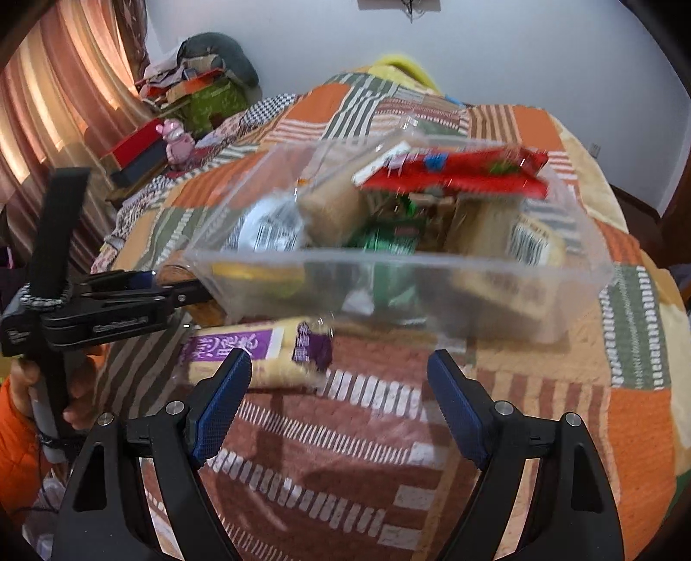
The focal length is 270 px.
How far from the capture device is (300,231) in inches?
6.17

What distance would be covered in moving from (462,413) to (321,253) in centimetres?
9.0

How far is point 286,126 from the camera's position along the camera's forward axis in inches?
20.50

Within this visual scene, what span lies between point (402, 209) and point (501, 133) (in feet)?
1.578

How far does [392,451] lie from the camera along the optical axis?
0.117m

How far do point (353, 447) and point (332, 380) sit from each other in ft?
0.136

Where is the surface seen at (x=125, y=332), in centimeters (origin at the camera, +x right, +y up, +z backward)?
(-11.9, -2.6, -11.3)

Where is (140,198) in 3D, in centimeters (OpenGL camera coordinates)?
(-65.4, 29.2, -67.1)

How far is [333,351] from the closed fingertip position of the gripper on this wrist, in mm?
33

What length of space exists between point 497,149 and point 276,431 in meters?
0.186

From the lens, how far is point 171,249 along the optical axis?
0.284m

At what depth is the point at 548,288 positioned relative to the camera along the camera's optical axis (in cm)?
10.3

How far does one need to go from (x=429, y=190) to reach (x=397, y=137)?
7.8cm

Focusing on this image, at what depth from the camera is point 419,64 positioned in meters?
0.985

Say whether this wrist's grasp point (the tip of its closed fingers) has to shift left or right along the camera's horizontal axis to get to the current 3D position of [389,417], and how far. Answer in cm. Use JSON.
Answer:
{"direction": "right", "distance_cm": 2.7}

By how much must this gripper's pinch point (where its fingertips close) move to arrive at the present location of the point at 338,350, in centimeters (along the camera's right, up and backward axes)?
(0.0, -0.3, -3.2)

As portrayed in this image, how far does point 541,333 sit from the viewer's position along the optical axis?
0.136 metres

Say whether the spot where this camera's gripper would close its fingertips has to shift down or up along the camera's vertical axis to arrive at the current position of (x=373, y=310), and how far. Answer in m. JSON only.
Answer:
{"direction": "up", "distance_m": 0.022}

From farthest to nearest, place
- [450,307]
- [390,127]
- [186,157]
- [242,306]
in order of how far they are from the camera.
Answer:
1. [186,157]
2. [390,127]
3. [242,306]
4. [450,307]

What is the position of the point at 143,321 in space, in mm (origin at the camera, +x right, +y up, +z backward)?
(-112, -20, -123)

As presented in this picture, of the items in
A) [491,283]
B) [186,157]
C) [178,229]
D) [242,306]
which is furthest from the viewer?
[186,157]

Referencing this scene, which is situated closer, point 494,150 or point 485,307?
point 494,150

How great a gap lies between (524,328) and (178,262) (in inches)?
10.22

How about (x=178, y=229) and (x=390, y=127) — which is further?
(x=390, y=127)

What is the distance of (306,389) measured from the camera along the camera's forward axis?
14.8 cm

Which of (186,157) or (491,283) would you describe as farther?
(186,157)

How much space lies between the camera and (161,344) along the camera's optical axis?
0.206 metres
